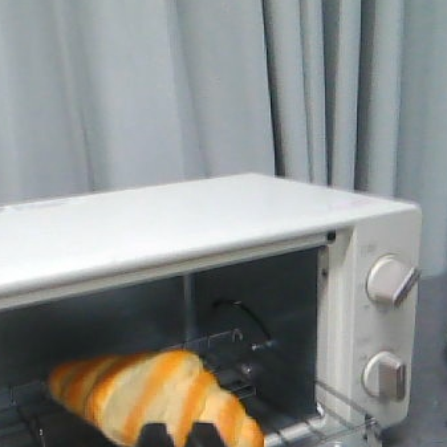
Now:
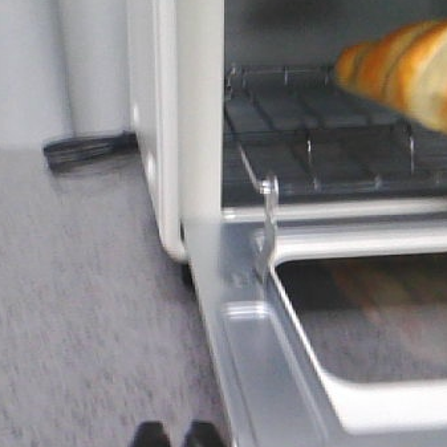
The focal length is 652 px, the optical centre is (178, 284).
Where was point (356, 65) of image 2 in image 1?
[61, 389]
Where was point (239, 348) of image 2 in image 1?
out of view
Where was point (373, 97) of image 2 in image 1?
[78, 412]
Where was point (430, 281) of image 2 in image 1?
out of view
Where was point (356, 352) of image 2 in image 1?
out of view
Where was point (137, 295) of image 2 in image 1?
out of view
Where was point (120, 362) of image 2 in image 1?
out of view
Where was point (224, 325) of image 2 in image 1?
out of view
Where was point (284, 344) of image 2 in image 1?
out of view
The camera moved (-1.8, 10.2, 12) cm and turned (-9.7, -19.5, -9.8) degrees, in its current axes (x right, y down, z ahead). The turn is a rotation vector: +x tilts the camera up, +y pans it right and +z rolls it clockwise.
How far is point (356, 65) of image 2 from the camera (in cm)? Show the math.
In image 1: (61, 389)
Lens distortion: small
Without the rotation = (61, 389) rotated by (9.7, 19.5, 9.8) degrees = (278, 275)
Disparity in y = 275 - 65 = 210 px
Pixels from centre = 275 - 284 = -9 px
Depth = (focal length * move down - pixels from centre * move ahead) / disparity = (652 * 10.2 - (-9) * 12) / 210 = (6650.4 - (-108)) / 210 = 6758.4 / 210 = 32.2 cm
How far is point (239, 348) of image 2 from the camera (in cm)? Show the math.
In image 1: out of view, so can't triangulate
Estimated depth ~ 21.2 cm
